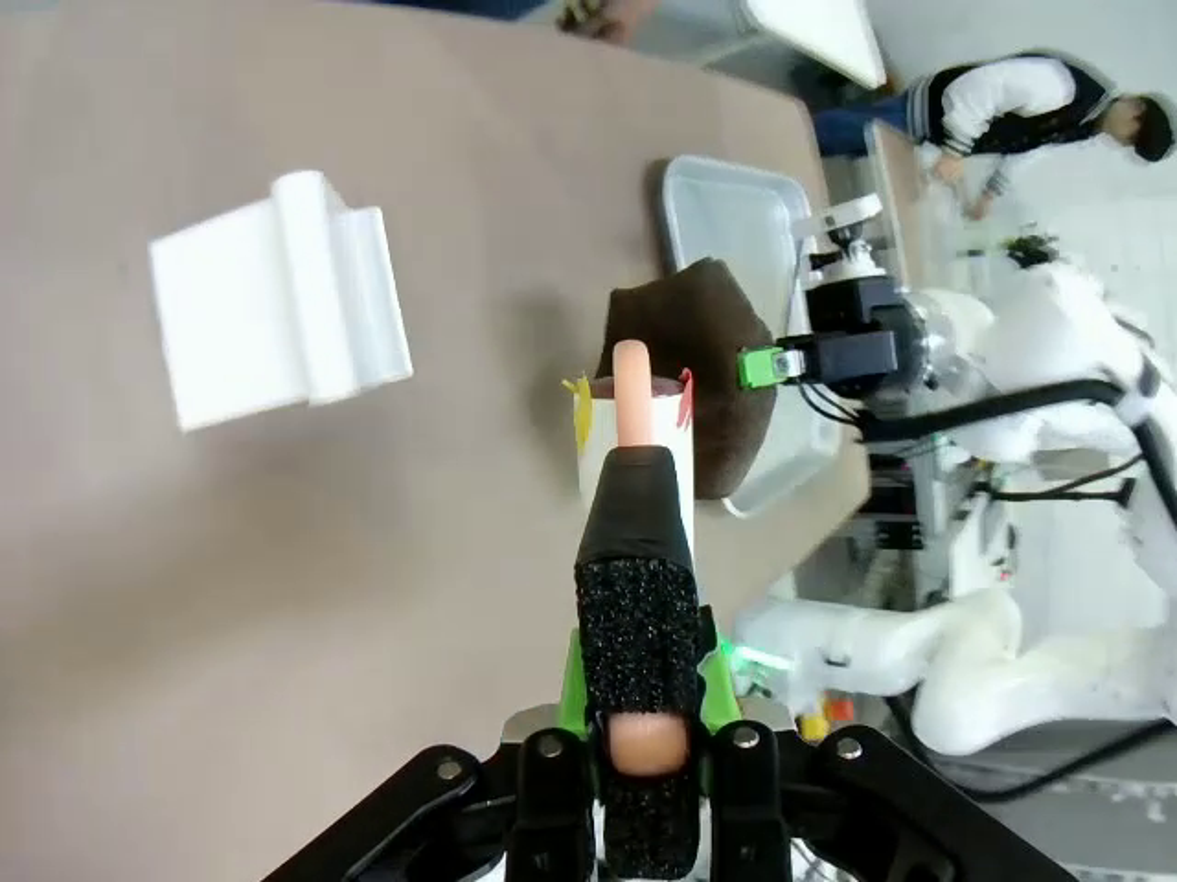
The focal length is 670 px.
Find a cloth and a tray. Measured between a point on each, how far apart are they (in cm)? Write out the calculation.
Cloth: pixel (692, 316), depth ≈ 40.9 cm
Tray: pixel (729, 212), depth ≈ 69.0 cm
Offset in the image plane ≈ 19.9 cm
Depth offset = 69.0 − 40.9 = 28.1 cm
Total distance = √(offset in the image plane² + depth offset²) = √(19.9² + 28.1²) = 34.4 cm
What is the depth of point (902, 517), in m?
1.910
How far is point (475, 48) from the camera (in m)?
0.450
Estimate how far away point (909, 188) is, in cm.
172.8
